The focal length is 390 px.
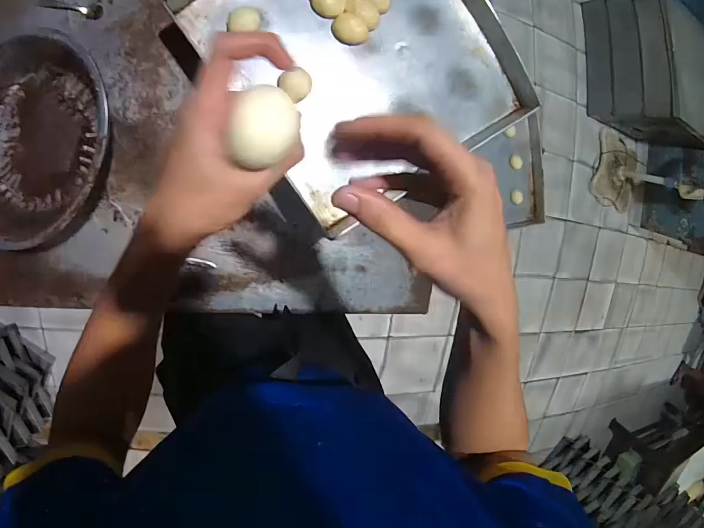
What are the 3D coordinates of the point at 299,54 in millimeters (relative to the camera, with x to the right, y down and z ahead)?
(-71, -327, 539)

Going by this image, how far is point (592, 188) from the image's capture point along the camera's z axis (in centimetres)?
174.8

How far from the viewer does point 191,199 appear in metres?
0.222

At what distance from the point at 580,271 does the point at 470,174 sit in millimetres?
2005

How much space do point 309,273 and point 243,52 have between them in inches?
20.48

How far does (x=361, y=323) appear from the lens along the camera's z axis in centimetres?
159.0

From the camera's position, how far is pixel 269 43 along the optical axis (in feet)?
0.626

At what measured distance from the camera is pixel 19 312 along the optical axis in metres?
1.177

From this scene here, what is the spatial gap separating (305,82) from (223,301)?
0.391 metres

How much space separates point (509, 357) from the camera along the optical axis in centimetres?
29.5

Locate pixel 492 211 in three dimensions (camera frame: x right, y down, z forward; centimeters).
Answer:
(8.6, -3.3, 22.6)

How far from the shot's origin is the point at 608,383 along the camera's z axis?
220.1 centimetres

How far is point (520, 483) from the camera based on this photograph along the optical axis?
0.894 feet

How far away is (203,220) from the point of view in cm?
23.5

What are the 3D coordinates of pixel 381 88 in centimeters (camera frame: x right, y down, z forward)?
(5.5, -28.5, 58.9)
